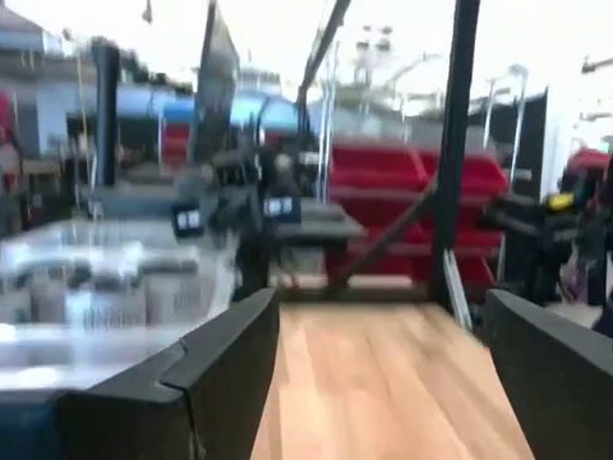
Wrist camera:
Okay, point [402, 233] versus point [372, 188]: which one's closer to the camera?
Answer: point [402, 233]
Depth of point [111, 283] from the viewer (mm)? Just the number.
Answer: 362
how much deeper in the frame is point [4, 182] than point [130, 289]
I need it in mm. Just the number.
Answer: 4102
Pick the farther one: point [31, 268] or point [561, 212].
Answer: point [561, 212]
